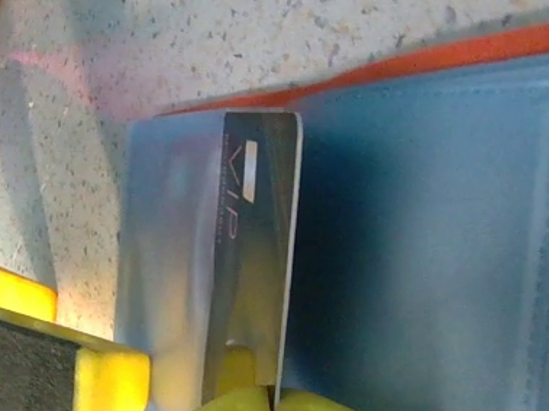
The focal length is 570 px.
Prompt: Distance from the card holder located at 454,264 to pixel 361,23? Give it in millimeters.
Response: That's roughly 53 millimeters.

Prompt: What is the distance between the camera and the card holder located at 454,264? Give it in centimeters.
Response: Depth: 9.2 centimeters.

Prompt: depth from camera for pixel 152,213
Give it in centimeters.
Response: I'd estimate 17.2 centimeters.

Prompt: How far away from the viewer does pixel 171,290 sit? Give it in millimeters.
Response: 159 millimeters, roughly.

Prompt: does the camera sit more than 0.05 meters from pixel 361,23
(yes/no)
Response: yes

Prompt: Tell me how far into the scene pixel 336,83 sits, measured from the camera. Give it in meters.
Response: Estimated at 0.120 meters.

